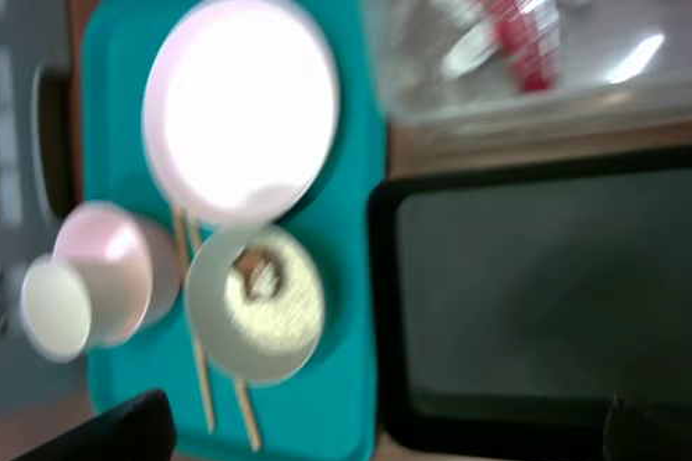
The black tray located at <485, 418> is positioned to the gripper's right.
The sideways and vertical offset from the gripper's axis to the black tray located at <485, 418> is 7.0 cm right and 17.5 cm down.
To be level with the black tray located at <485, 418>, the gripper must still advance 17.4 cm.
